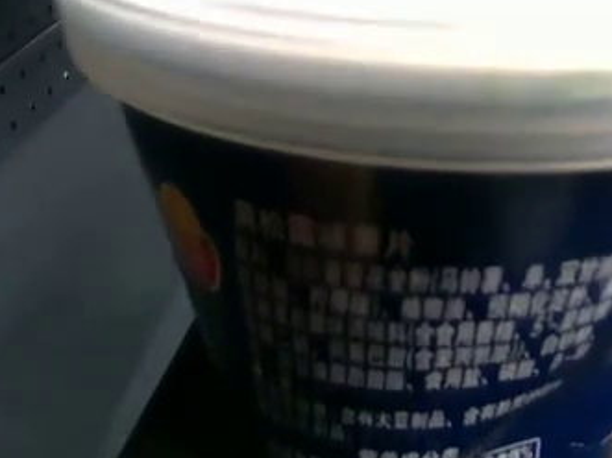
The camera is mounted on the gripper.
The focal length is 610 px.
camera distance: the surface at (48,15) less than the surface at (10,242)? No.
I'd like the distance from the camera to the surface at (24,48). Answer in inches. Approximately 17.0 inches.
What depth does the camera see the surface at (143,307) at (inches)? Approximately 11.9 inches.
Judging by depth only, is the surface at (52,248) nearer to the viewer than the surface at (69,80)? Yes.
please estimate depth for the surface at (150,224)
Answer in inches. Approximately 13.9 inches.
